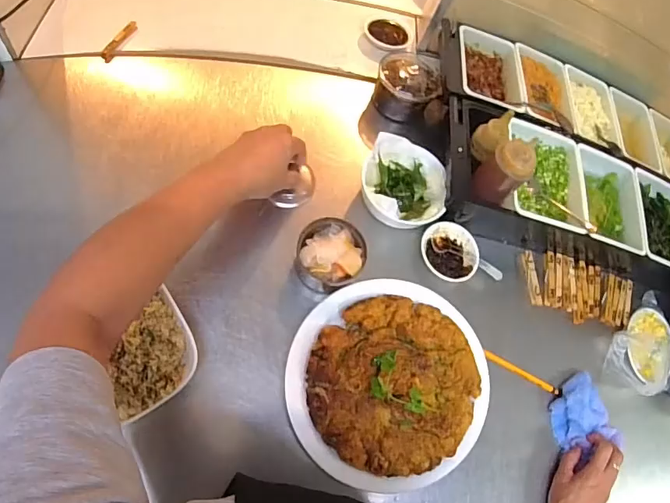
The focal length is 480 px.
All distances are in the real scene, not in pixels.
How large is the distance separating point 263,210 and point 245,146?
124 mm

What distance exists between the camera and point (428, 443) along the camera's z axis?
1.533 ft

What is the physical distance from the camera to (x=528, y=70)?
64.0cm

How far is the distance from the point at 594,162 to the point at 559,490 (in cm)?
45.6

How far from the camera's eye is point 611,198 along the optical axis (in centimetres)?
61.6

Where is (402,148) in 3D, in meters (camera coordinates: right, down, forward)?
(0.083, -0.128, 0.575)

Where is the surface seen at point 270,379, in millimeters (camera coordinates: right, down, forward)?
(-69, 137, 496)

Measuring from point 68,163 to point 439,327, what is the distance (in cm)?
49.2

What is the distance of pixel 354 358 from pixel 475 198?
0.760 ft

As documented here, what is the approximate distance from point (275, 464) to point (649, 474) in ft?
1.821

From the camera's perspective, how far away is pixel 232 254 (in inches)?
21.91

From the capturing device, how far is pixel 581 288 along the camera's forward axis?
595mm

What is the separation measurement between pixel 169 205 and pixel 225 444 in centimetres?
27.1

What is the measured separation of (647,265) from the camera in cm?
65.3

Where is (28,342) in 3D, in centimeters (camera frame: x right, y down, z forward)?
(-20.8, 5.3, 27.3)

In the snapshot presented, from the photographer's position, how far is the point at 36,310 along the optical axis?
286 mm

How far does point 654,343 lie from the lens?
57.7 centimetres

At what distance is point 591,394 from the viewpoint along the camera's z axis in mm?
529
